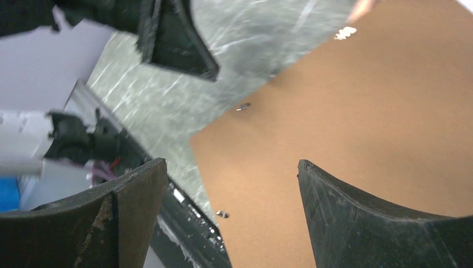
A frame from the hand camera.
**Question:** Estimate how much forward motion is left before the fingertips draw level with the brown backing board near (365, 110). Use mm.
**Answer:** 139mm

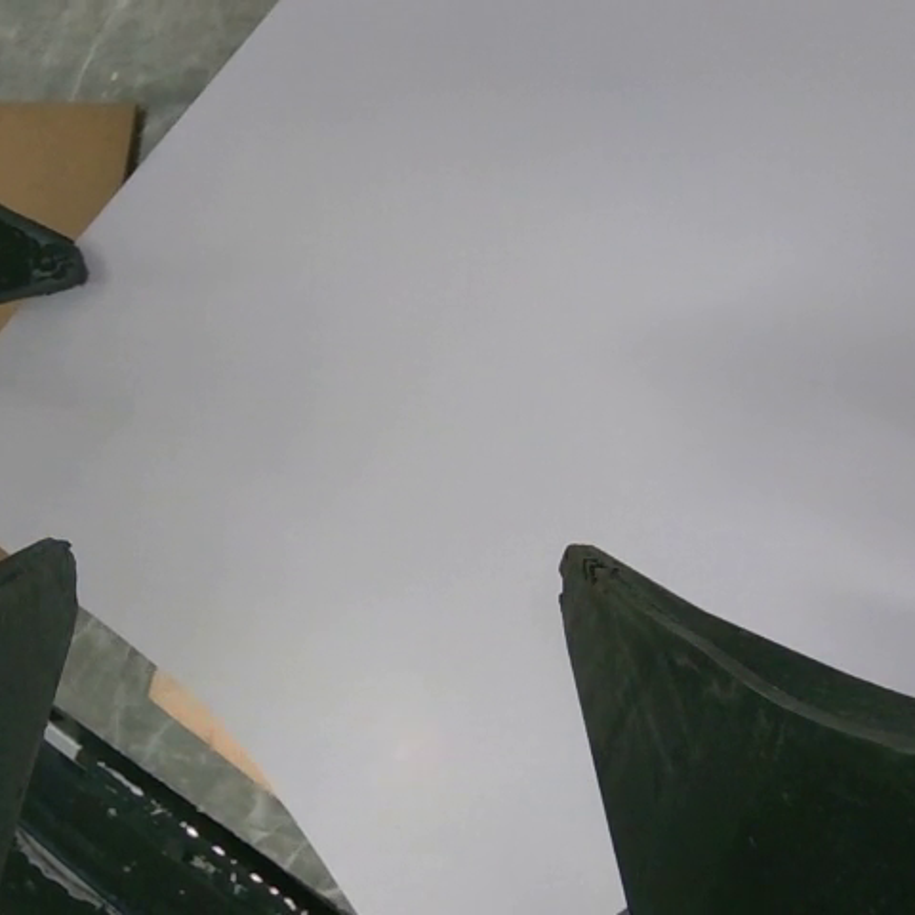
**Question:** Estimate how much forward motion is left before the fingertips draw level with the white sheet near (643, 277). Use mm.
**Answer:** 149mm

